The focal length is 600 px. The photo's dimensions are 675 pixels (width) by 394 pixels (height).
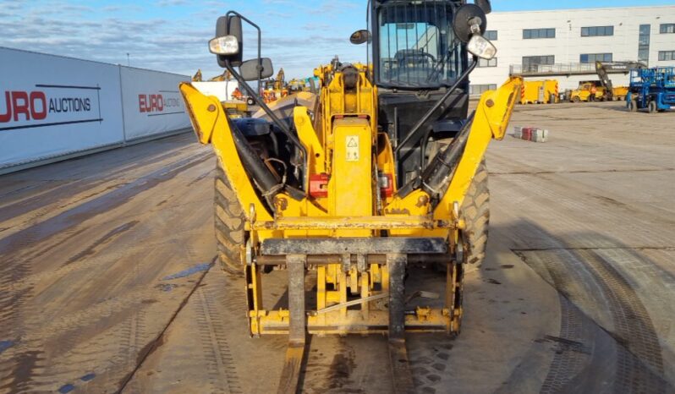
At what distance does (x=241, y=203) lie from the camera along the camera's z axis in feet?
15.5

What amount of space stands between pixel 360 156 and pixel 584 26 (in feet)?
220

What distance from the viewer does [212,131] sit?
451 cm

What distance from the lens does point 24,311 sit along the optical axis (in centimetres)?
524

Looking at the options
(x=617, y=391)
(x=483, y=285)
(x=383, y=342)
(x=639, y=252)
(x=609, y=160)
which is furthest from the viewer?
(x=609, y=160)

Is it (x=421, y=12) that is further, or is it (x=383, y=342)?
(x=421, y=12)

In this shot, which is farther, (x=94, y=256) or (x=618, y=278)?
(x=94, y=256)

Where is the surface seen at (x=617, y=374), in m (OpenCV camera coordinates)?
(1.81, 1.14, 3.90)

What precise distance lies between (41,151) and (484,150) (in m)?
14.9

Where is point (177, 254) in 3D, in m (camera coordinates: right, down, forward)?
(-1.86, 0.66, 7.03)

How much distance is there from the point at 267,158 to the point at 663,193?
7814mm

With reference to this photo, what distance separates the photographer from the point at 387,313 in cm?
431

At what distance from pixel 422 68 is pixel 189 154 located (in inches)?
553

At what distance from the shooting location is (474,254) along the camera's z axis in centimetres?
591

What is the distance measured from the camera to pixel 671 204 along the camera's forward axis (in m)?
9.48

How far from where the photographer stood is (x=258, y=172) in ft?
15.8

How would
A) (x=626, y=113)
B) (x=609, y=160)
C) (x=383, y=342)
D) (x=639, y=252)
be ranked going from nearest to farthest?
(x=383, y=342)
(x=639, y=252)
(x=609, y=160)
(x=626, y=113)

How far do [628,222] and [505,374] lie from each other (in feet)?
17.2

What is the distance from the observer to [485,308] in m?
5.08

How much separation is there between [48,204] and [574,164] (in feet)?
38.0

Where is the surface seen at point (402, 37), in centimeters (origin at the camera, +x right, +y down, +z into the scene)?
(63, -156, 590)

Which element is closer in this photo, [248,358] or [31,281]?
[248,358]

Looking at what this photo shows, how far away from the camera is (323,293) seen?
4.39 metres
